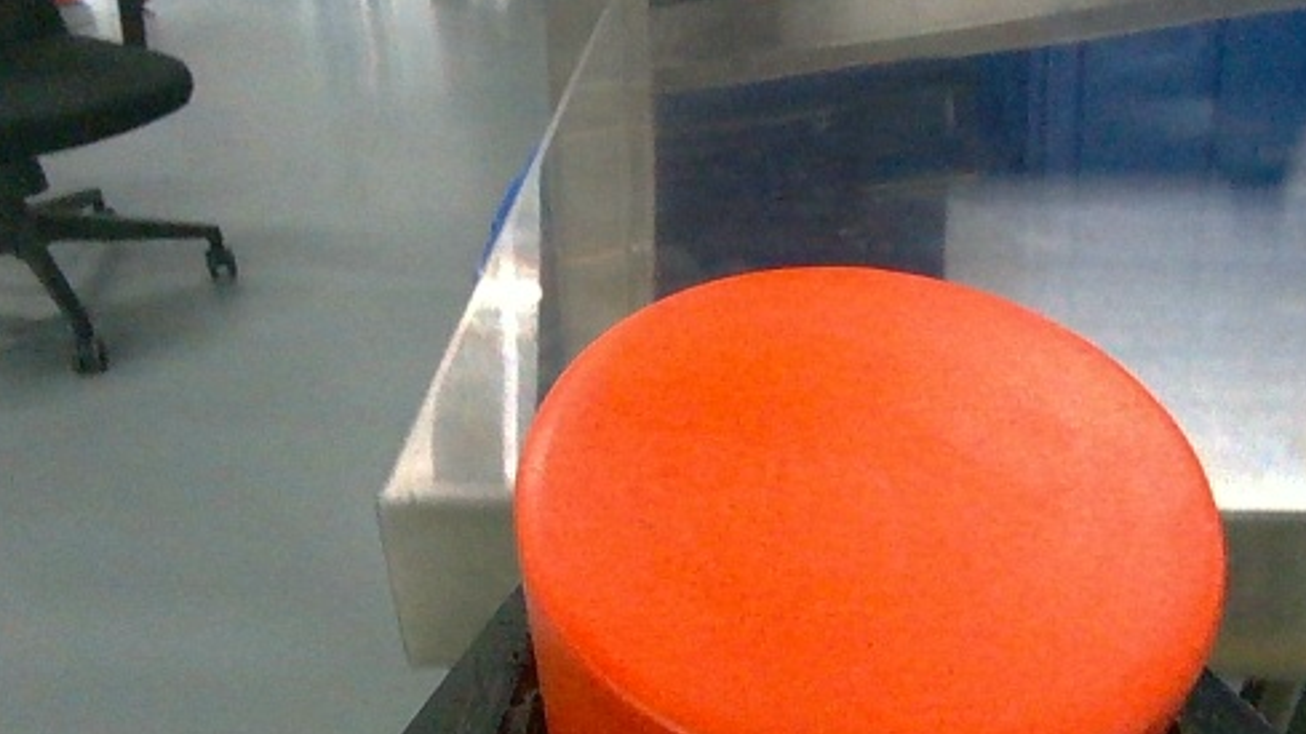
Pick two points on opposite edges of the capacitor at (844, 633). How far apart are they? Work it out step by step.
Actual size: about 4.1 cm
Endpoints: (532, 633), (1216, 633)
Apparent size = 1216 - 532 = 684 px
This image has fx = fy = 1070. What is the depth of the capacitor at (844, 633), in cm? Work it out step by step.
Distance from the camera = focal length * actual size / apparent size = 1070 * 4.1 / 684 = 6.4 cm
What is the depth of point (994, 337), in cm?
7.3
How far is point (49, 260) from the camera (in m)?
1.78
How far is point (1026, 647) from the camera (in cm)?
6.1
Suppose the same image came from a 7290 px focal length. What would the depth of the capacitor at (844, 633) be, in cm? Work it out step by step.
Distance from the camera = focal length * actual size / apparent size = 7290 * 4.1 / 684 = 43.7 cm
